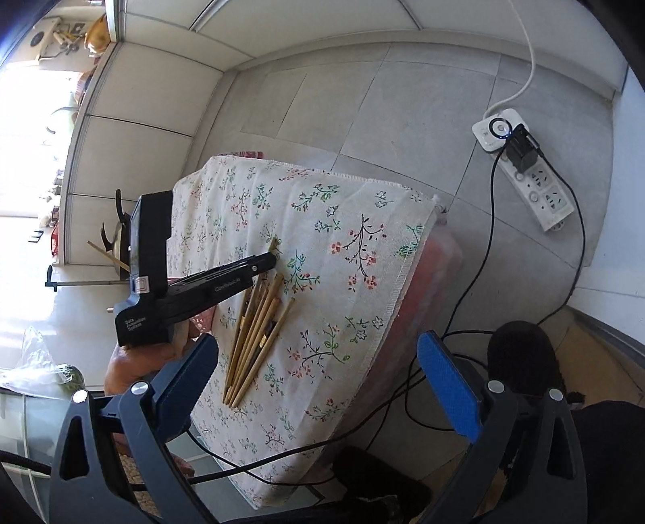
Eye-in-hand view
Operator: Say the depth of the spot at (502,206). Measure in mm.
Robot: About 321 millimeters.
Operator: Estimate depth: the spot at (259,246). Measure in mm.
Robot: About 296 millimeters.
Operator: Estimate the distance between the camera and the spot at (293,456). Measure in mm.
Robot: About 248 millimeters.
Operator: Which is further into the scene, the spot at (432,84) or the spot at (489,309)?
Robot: The spot at (432,84).
